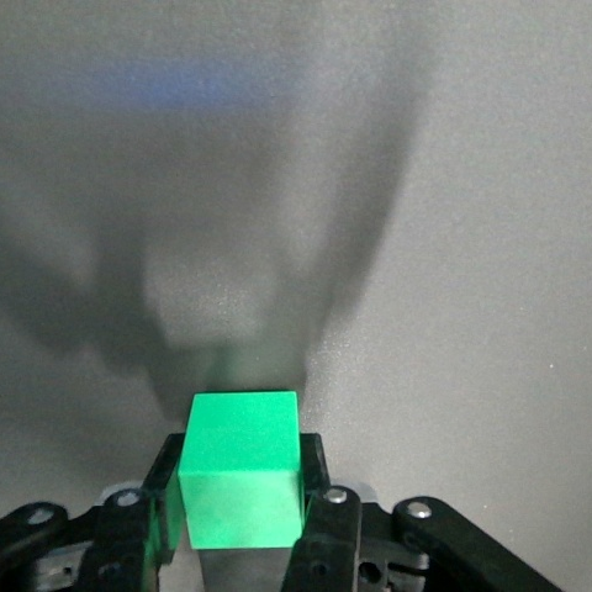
In reality, the green cube located at (239, 469) is 1.3 in wide.
Lengthwise, the green cube located at (239, 469) comes in at around 1.9 in.
